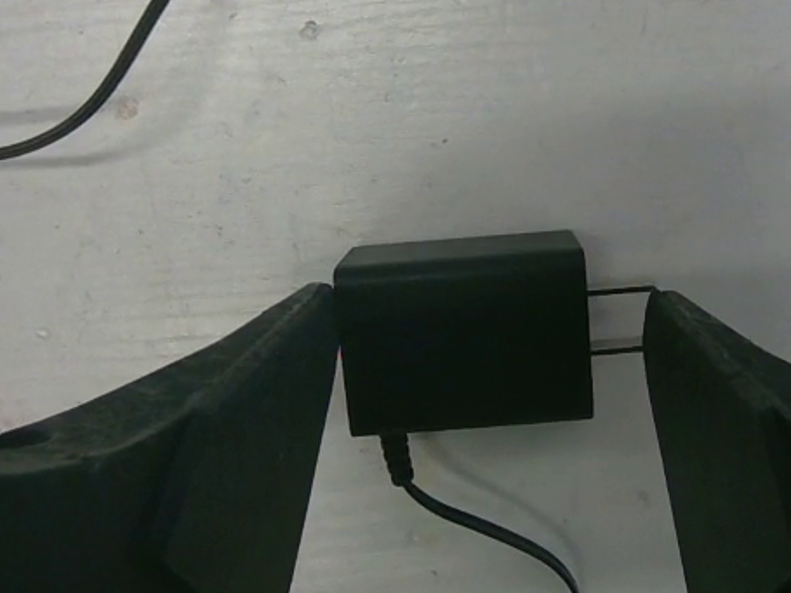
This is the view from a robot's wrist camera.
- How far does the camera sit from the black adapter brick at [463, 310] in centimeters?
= 14
